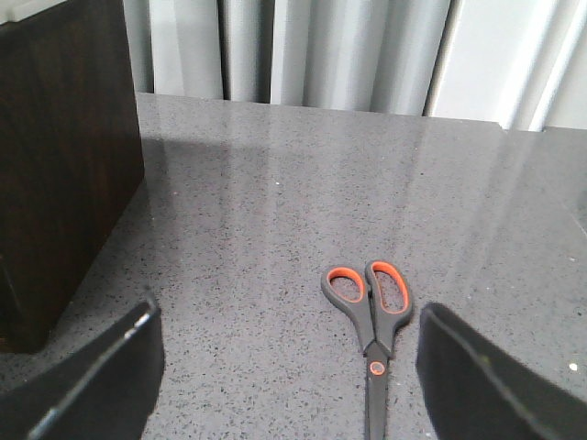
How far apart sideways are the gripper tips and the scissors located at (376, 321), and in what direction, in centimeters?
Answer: 6.7 cm to the right
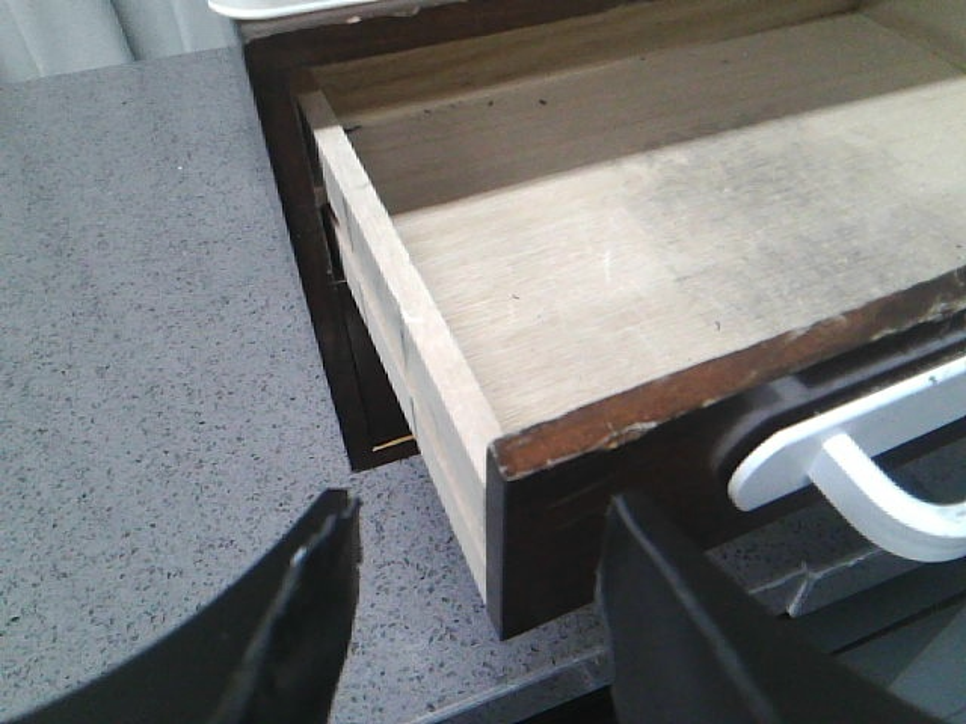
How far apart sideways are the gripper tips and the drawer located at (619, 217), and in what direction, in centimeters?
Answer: 5.6 cm to the right
